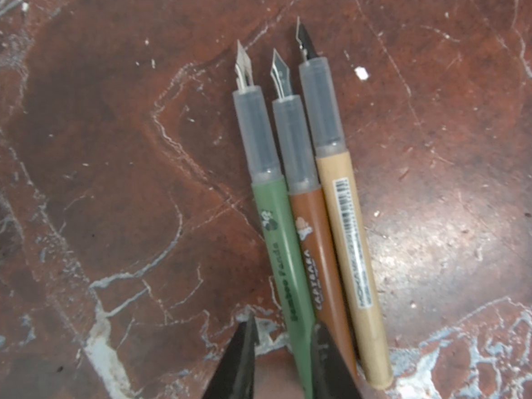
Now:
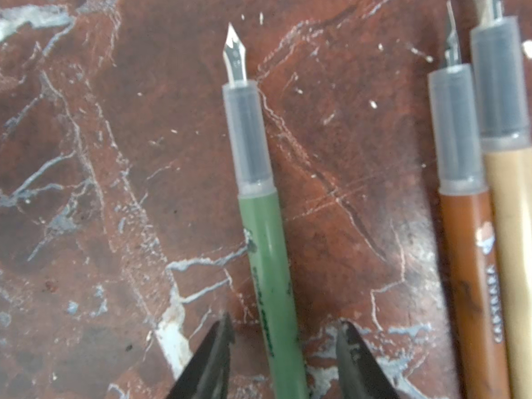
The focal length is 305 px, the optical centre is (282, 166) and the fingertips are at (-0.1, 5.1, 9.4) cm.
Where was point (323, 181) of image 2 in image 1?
[219, 191]
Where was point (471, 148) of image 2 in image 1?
[305, 157]
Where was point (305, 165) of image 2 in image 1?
[203, 180]
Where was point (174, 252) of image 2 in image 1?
[95, 272]
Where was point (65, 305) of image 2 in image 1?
out of view
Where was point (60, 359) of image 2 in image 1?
out of view
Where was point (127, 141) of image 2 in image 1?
[43, 177]
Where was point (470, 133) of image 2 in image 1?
[303, 146]
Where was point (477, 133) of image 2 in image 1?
[309, 145]
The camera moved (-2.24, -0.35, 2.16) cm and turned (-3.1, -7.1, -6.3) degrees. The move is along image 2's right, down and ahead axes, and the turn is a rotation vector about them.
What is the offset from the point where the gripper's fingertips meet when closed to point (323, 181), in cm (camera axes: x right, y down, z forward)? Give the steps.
Same point in image 1: (219, 191)
Lens distortion: small
Corrected for the turn = (219, 191) rotated by (3.1, 7.1, 6.3) degrees = (256, 169)
Disparity in x = 256 − 323 = -67 px
Pixels from centre = 256 − 282 = -26 px
Depth = (focal length × move right − pixels from centre × move ahead) ÷ disparity = (305 × (-2.24) − (-26) × 2.16) ÷ (-67) = (-683.2 − (-56.16)) ÷ (-67) = -627.04 ÷ (-67) = 9.4 cm
Right of the camera = (x − centre x) × depth ÷ focal length = (323 − 282) × 9.4 ÷ 305 = 1.3 cm
Down from the camera = (y − centre y) × depth ÷ focal length = (181 − 166) × 9.4 ÷ 305 = 0.5 cm
Offset = (right, down, depth) − fingertips = (1.3, 0.5, 9.4) − (-0.1, 5.1, 9.4) = (1.4, -4.6, 0.0) cm
Between the fingers? no
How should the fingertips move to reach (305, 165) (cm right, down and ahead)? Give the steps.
Same point in image 1: (203, 180)
Lens distortion: small
Corrected for the turn = (203, 180) rotated by (3.1, 7.1, 6.3) degrees = (242, 157)
Disparity in x = 242 − 305 = -63 px
Pixels from centre = 242 − 282 = -40 px
Depth = (focal length × move right − pixels from centre × move ahead) ÷ disparity = (305 × (-2.24) − (-40) × 2.16) ÷ (-63) = (-683.2 − (-86.4)) ÷ (-63) = -596.8 ÷ (-63) = 9.5 cm
Right of the camera = (x − centre x) × depth ÷ focal length = (305 − 282) × 9.5 ÷ 305 = 0.7 cm
Down from the camera = (y − centre y) × depth ÷ focal length = (165 − 166) × 9.5 ÷ 305 = 0.0 cm
Offset = (right, down, depth) − fingertips = (0.7, 0.0, 9.5) − (-0.1, 5.1, 9.4) = (0.8, -5.1, 0.1) cm
Between the fingers? no
